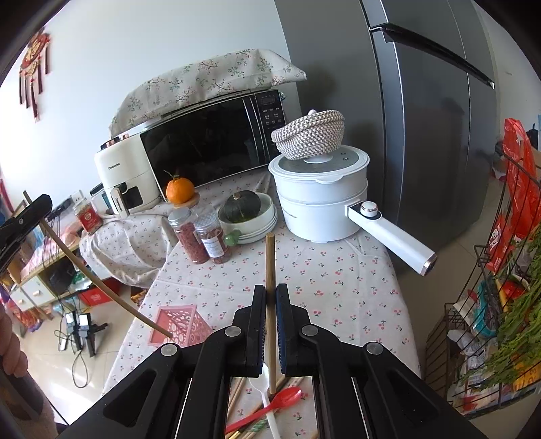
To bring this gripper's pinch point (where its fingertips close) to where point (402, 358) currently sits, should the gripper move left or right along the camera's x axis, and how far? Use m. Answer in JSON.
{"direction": "right", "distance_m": 0.203}

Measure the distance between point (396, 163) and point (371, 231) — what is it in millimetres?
223

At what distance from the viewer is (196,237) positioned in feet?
1.576

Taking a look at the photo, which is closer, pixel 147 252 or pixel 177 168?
pixel 177 168

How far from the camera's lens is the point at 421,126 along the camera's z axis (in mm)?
355

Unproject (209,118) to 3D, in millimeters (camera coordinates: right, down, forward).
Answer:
(-183, -350, 517)

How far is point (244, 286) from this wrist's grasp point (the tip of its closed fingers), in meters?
0.323

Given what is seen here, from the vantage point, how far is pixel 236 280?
0.457 meters

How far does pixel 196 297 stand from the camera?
436mm

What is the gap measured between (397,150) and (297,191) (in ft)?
0.913

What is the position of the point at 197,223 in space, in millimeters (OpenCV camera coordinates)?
(-170, -32, 452)

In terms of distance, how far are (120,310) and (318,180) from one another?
43.58 inches

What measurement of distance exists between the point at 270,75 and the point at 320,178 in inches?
14.98

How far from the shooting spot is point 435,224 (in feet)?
1.904

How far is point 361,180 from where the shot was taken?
40.0 centimetres

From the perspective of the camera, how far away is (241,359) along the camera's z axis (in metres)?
0.067

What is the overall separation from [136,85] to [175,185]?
0.643 m

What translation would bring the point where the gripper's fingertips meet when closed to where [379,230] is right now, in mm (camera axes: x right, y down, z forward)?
(192, -50, 211)

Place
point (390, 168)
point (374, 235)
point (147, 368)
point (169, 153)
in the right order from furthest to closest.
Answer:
point (169, 153), point (390, 168), point (374, 235), point (147, 368)

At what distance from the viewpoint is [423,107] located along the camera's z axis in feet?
1.067

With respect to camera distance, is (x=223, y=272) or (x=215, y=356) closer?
(x=215, y=356)

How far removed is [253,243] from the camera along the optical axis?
0.543 m

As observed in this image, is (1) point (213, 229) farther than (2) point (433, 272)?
No

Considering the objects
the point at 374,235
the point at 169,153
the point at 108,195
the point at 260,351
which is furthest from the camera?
the point at 108,195

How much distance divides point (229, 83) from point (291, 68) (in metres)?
0.178

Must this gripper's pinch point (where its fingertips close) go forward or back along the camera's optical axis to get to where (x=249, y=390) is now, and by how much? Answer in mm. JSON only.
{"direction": "forward", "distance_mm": 130}

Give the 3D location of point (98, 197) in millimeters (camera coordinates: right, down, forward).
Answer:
(-744, -173, 649)
